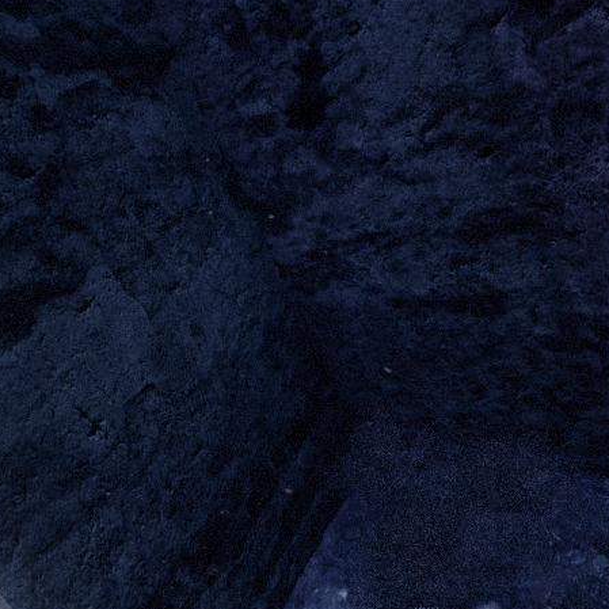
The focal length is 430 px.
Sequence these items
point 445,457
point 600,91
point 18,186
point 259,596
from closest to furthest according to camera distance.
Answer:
point 600,91
point 18,186
point 259,596
point 445,457

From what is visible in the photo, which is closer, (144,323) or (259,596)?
(144,323)

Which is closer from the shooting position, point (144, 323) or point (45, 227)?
point (45, 227)

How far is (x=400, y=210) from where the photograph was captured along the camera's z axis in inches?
107

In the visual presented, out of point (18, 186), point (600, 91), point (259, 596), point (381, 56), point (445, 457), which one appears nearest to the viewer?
point (600, 91)

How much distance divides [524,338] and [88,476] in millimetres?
2563

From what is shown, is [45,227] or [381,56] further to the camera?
[381,56]

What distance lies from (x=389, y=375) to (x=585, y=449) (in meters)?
1.33

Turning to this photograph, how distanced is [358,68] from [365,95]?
0.49ft

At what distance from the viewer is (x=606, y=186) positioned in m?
1.90

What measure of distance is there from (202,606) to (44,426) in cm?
140

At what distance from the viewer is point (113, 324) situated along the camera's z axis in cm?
236

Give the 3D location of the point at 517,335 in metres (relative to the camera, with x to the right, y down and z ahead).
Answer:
(1.32, 0.18, 2.74)

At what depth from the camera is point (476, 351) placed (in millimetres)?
2950

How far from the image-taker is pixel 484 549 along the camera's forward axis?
2667mm

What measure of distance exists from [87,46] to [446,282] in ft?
8.59

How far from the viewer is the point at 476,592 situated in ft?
8.22

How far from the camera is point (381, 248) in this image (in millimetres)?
2919

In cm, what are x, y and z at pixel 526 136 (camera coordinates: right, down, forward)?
(110, -84, 213)

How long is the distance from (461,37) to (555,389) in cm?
213

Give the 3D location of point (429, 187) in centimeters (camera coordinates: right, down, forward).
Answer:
(73, -69, 255)

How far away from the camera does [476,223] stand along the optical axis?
98.9 inches

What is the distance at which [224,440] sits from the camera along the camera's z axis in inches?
111
